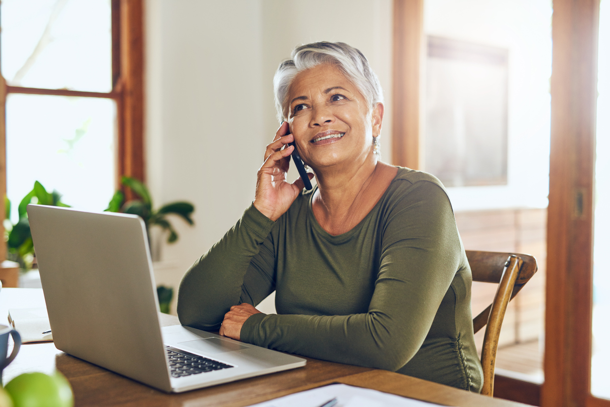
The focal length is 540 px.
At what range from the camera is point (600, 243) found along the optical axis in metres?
2.11

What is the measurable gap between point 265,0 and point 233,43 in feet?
1.20

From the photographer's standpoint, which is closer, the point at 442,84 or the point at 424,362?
the point at 424,362

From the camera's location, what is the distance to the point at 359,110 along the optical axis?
4.72 ft

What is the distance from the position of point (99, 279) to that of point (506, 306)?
2.75 feet

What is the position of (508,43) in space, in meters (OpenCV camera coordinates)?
(1.16, -0.91, 3.07)

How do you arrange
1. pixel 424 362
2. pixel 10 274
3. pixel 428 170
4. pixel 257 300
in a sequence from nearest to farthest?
pixel 424 362
pixel 257 300
pixel 10 274
pixel 428 170

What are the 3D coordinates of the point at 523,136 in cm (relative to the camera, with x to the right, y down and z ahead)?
(116, -35, 288)

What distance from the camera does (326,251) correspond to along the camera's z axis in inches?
51.4

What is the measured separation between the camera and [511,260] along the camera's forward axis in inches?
47.6

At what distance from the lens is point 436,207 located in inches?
45.5

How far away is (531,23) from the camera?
2.57 meters

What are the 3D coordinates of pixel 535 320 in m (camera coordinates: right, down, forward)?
(1.41, 0.71, 3.31)

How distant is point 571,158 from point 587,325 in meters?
0.65

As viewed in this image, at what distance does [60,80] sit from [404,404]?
3053mm

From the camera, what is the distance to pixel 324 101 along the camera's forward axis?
143 centimetres

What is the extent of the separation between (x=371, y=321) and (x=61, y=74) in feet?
9.29

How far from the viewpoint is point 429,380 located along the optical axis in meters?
1.16

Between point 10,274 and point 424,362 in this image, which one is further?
point 10,274

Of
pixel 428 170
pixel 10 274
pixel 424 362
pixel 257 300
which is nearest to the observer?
pixel 424 362

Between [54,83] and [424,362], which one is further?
[54,83]

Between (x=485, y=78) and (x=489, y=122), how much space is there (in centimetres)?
26

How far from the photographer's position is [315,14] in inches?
121
